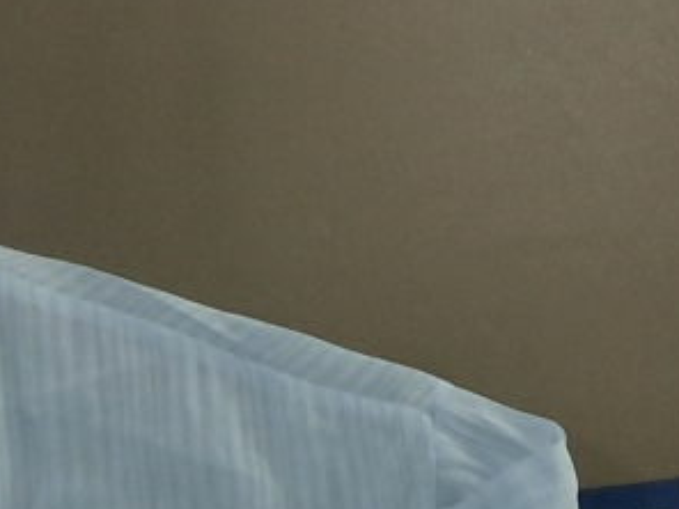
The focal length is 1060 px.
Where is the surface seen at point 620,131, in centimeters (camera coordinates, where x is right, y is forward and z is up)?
(8.9, 32.7, 3.9)

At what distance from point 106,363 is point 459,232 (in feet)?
0.359

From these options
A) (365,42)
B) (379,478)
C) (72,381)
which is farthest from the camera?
(365,42)

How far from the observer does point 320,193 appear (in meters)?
0.333

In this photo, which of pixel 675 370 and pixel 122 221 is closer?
pixel 675 370

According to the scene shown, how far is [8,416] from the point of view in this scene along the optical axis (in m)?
0.321

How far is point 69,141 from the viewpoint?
0.348 metres

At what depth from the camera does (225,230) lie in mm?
333

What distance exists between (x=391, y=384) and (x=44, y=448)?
9.8cm

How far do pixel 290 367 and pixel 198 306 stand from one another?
3.4 cm

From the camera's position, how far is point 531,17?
343 millimetres

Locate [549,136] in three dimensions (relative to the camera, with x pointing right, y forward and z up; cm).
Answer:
(6.6, 33.0, 3.7)

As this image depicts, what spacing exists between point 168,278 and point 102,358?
1.16 inches

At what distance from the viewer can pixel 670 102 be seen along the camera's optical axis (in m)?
0.328

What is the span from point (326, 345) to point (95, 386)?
6.7 cm

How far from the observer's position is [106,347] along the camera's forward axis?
0.324m

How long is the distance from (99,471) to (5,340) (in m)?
0.049

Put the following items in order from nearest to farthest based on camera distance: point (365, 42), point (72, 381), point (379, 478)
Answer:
1. point (379, 478)
2. point (72, 381)
3. point (365, 42)

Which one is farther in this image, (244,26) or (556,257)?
(244,26)

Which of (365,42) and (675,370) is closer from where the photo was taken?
(675,370)

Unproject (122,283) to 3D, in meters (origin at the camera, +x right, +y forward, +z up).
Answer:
(-0.064, 0.330, -0.008)

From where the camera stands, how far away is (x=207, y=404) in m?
0.314

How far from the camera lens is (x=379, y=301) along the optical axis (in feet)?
1.051
